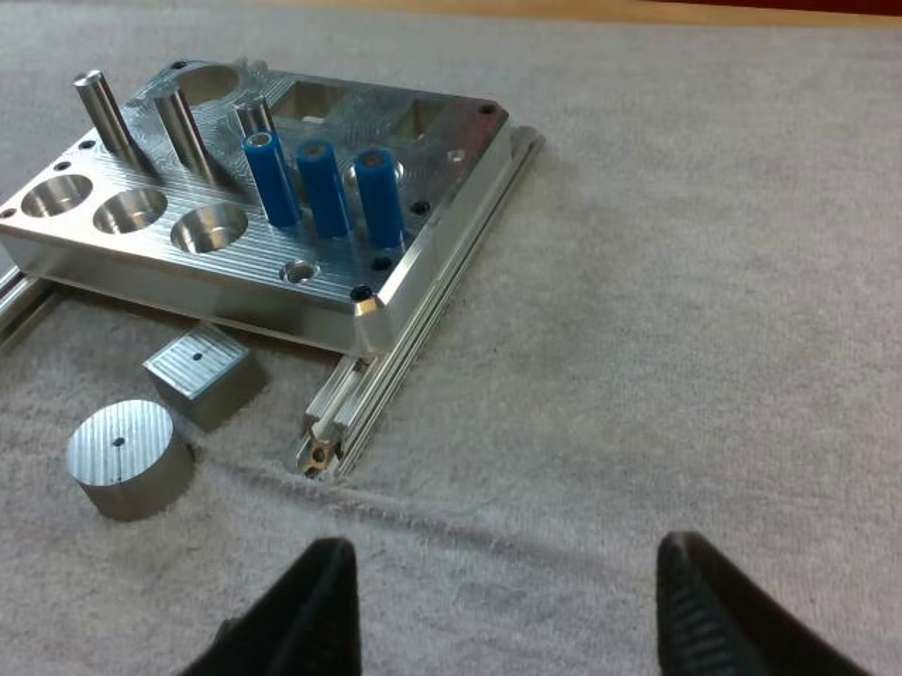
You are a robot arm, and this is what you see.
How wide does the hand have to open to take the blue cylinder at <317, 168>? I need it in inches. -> Approximately 0.7in.
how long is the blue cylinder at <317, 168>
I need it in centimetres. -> I'd say 4.9cm.
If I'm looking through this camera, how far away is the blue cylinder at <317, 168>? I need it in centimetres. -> 40.8cm, roughly.
